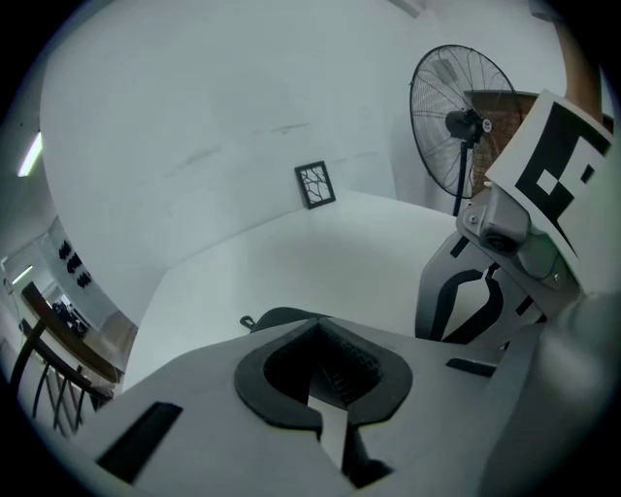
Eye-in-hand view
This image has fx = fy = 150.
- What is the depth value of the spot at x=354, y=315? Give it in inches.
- 6.7 inches
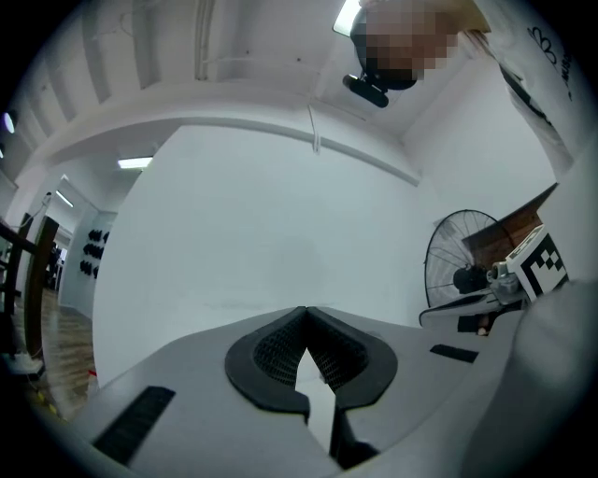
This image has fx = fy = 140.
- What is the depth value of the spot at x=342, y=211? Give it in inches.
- 28.6 inches
